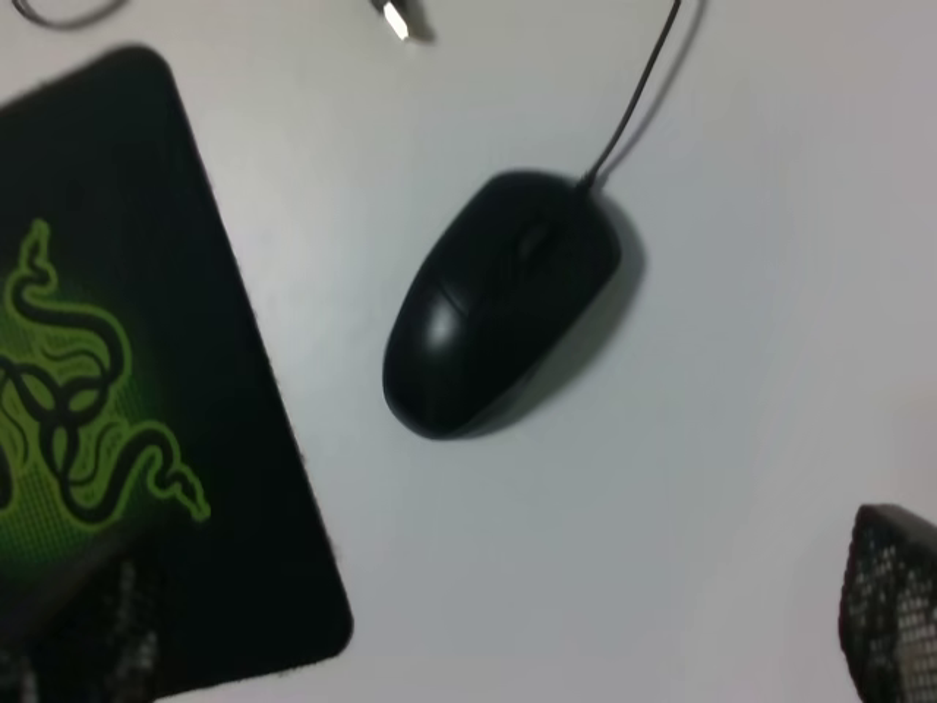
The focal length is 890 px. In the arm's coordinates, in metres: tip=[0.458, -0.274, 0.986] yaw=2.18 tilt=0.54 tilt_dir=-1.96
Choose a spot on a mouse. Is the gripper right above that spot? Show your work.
Mouse: pixel (498, 300)
Spot straight below the gripper: (644, 461)
Gap right in the image ≈ -0.046 m
Gap up in the image ≈ 0.058 m
Image right, in the arm's axes = (cos(yaw), sin(yaw)) = (cos(2.18), sin(2.18)) = (-0.572, 0.820)
Image up, in the arm's axes = (-sin(yaw), cos(yaw)) = (-0.820, -0.572)
Move = gap right × image right + gap up × image up = -0.046 × (-0.572, 0.820) + 0.058 × (-0.820, -0.572) = (-0.021, -0.071) m
New position = tip + move = (0.458, -0.274) + (-0.021, -0.071) = (0.437, -0.345) m
Length of the move = √((-0.021)² + (-0.071)²) = 0.074 m
Lined up (within 0.02 m)? 0.074 ≥ 0.02, so no
